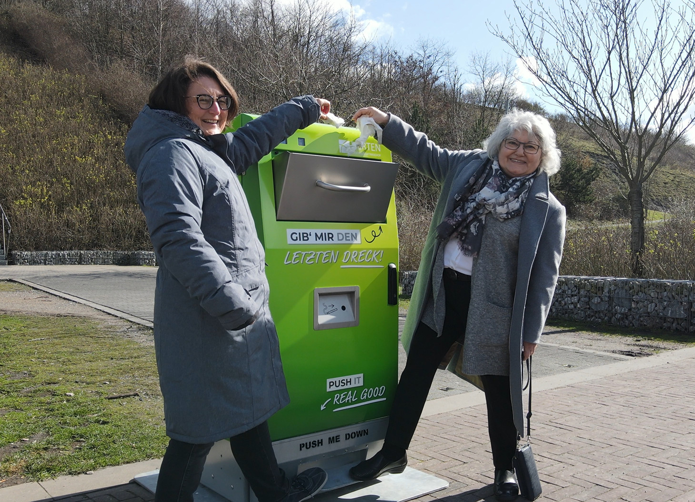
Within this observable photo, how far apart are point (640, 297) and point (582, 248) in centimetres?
181

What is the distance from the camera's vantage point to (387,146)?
3135 mm

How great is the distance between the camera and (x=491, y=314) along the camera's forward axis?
289 centimetres

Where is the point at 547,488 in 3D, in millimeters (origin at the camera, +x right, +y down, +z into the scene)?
(1032, 1223, 3131)

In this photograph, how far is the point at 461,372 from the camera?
3.22 meters

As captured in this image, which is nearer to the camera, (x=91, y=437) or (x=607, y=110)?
(x=91, y=437)

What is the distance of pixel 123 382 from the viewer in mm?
4867

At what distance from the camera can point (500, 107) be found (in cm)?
2972

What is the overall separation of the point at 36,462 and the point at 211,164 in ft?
6.75

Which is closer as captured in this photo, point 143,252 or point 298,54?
point 298,54

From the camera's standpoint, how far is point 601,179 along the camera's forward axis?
1307 inches

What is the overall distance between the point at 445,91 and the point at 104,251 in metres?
17.5

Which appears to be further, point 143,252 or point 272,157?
point 143,252

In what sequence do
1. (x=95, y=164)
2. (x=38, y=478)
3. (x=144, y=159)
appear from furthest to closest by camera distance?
(x=95, y=164)
(x=38, y=478)
(x=144, y=159)

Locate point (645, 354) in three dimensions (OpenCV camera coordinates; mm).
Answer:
(3360, 1162, 6848)

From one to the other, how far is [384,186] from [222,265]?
1245 mm

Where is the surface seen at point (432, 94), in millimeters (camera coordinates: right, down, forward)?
(3818, -7089, 27406)

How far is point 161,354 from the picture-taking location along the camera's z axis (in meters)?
2.24

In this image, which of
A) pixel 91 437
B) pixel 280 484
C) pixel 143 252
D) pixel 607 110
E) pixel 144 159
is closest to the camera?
pixel 144 159

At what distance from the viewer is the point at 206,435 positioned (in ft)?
7.26

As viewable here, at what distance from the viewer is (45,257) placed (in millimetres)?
17062

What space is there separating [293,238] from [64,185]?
1984 centimetres

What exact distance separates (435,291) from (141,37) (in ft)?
108
